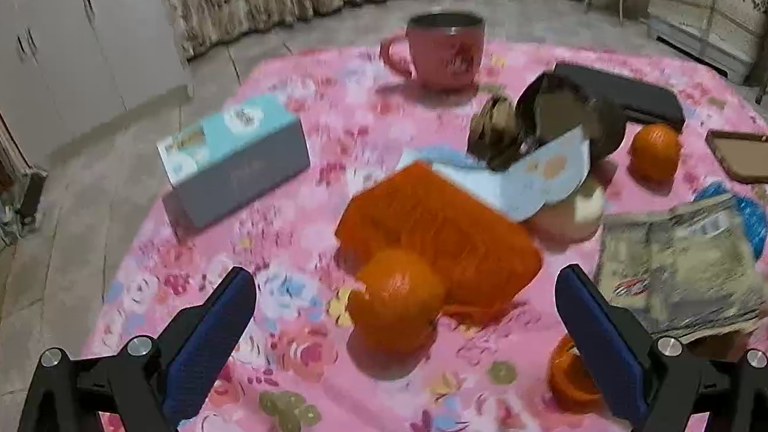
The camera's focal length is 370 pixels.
With a single light equally far from each, which of the whole orange at (401, 304) or the pink mug would shade a bigger patch of the surface behind it? Return JSON. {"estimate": "the pink mug"}
If a ripple spread out evenly in all directions from the camera, which object would it pass first, the pink mug or the whole orange at (401, 304)? Return JSON. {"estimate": "the whole orange"}
If we want the crumpled printed wrapper and the whole orange at (401, 304) less likely to touch, which way should the crumpled printed wrapper be nudged sideways in the picture, right or left? Return JSON. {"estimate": "right"}
Suppose the whole orange at (401, 304) and the pink mug traded containers that were each made to measure. Which would end up not fitting, the pink mug or the whole orange at (401, 304)? Return JSON. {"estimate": "the pink mug"}
To grab the crumpled printed wrapper from the side while staying clear of the pink mug, approach from its left or right side, camera's view? Return JSON. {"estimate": "right"}
After mirroring the image left-to-right, which would appear higher, the pink mug or the whole orange at (401, 304)? Return JSON. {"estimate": "the pink mug"}
